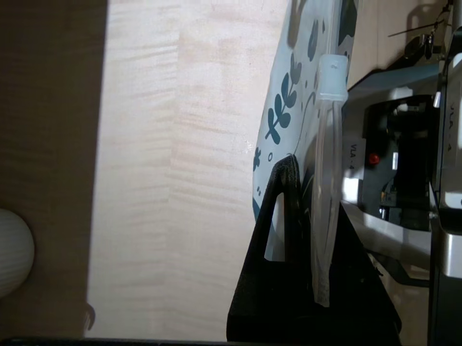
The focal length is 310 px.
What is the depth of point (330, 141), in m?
0.076
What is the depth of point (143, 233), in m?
0.299
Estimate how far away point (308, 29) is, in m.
0.116
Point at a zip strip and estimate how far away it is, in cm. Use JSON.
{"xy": [322, 201], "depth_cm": 7.5}
